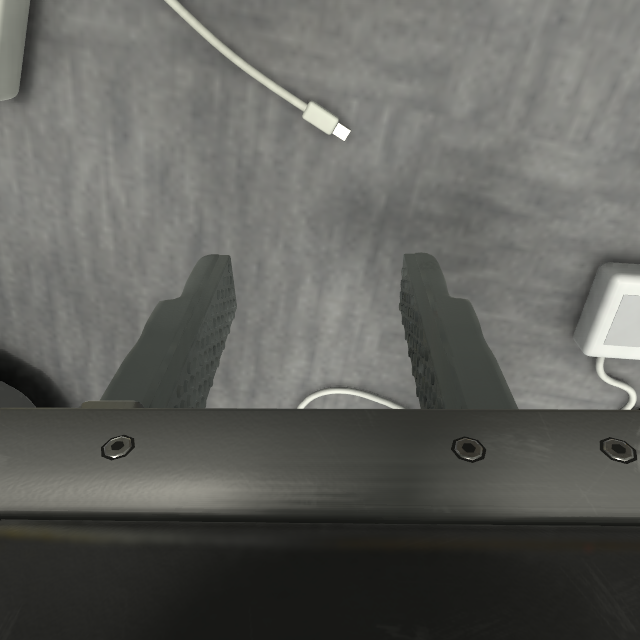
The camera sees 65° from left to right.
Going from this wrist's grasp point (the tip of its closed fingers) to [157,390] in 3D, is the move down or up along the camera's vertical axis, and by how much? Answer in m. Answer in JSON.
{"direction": "down", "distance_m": 0.027}

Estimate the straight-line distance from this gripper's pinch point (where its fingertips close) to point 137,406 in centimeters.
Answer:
8.3

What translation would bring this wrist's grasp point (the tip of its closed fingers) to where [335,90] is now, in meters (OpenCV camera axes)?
(0.011, -0.133, 0.152)

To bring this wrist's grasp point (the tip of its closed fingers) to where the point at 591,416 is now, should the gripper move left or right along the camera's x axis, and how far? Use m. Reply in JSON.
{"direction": "right", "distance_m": 0.042}

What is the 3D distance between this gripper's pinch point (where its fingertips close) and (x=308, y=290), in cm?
22.7

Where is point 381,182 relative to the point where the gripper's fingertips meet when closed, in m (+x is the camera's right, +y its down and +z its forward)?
(0.043, -0.082, 0.181)

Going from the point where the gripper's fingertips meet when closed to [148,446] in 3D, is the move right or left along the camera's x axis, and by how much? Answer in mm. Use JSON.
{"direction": "left", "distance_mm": 24}

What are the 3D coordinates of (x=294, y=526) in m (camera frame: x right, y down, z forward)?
(-0.003, 0.025, 0.061)

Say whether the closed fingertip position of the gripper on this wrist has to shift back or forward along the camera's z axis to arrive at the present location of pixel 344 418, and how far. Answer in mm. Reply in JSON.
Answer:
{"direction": "back", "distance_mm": 87}

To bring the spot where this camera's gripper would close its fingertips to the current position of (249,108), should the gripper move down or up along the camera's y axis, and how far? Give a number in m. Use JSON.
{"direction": "up", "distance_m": 0.125}

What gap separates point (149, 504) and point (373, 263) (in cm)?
32.4

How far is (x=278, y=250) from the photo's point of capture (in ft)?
1.226

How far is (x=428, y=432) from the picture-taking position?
7.3 centimetres

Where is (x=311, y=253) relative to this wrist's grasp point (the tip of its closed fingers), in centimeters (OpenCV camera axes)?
(-0.5, -3.7, 21.0)

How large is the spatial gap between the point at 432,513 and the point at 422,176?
0.309m

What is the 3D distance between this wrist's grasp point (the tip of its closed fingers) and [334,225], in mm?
206

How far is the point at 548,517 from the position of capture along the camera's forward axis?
0.062 m

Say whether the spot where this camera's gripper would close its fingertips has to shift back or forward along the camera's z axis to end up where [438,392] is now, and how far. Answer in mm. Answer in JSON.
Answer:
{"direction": "back", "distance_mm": 61}

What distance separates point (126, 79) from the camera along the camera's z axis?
31.8cm

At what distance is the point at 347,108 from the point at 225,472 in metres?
0.299
